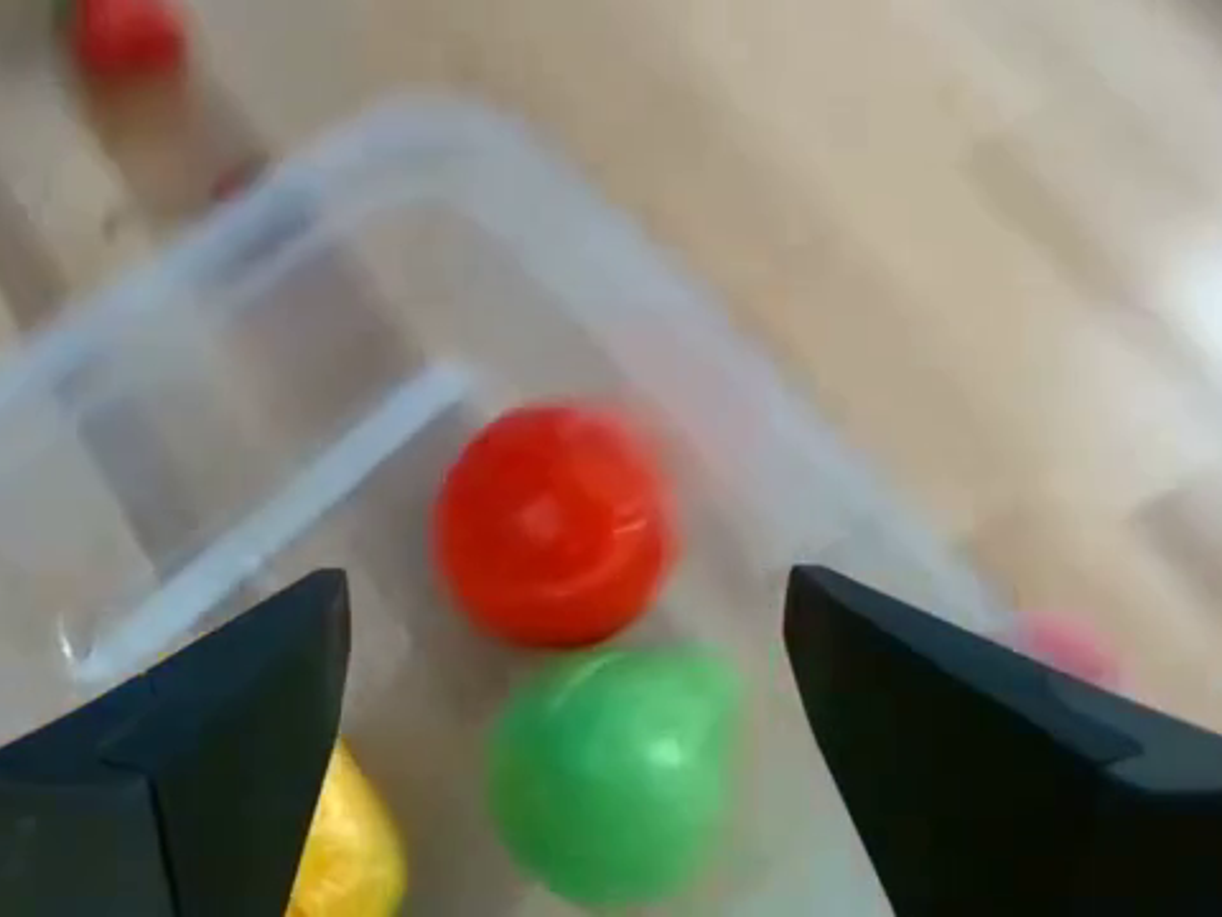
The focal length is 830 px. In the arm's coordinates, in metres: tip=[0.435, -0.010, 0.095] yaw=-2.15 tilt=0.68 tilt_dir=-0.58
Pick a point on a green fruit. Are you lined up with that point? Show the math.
Green fruit: pixel (622, 727)
Where the gripper would land if it went straight down: (546, 655)
Error right in the picture ~ 0.013 m
Error up in the picture ~ -0.014 m
Picture right, in the arm's axes = (cos(yaw), sin(yaw)) = (cos(-2.15), sin(-2.15)) = (-0.547, -0.837)
Picture up, in the arm's axes = (-sin(yaw), cos(yaw)) = (0.837, -0.547)
Move = error right * picture right + error up * picture up = 0.013 * (-0.547, -0.837) + (-0.014) * (0.837, -0.547) = (-0.019, -0.003) m
Target = tip + move = (0.435, -0.010) + (-0.019, -0.003) = (0.416, -0.013) m
Length of the move = sqrt((-0.019)**2 + (-0.003)**2) = 0.019 m
Lined up (within 0.02 m)? 0.019 < 0.02, so yes
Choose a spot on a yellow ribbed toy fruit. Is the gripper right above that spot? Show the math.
Yellow ribbed toy fruit: pixel (350, 874)
Where the gripper would land if it went straight down: (546, 655)
Error right in the picture ~ -0.038 m
Error up in the picture ~ -0.040 m
Picture right, in the arm's axes = (cos(yaw), sin(yaw)) = (cos(-2.15), sin(-2.15)) = (-0.547, -0.837)
Picture up, in the arm's axes = (-sin(yaw), cos(yaw)) = (0.837, -0.547)
Move = error right * picture right + error up * picture up = -0.038 * (-0.547, -0.837) + (-0.040) * (0.837, -0.547) = (-0.013, 0.054) m
Target = tip + move = (0.435, -0.010) + (-0.013, 0.054) = (0.422, 0.044) m
Length of the move = sqrt((-0.013)**2 + 0.054**2) = 0.056 m
Lined up (within 0.02 m)? 0.056 >= 0.02, so no
